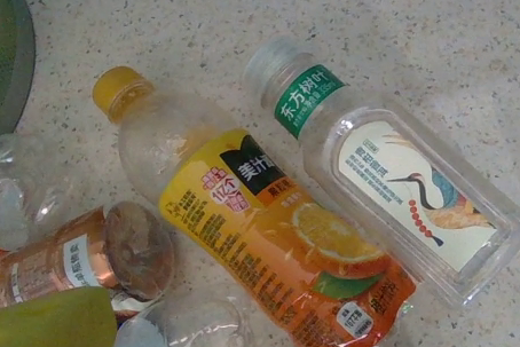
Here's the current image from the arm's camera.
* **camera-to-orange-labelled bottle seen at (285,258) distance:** 8in.
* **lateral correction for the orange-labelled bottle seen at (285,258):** Left.
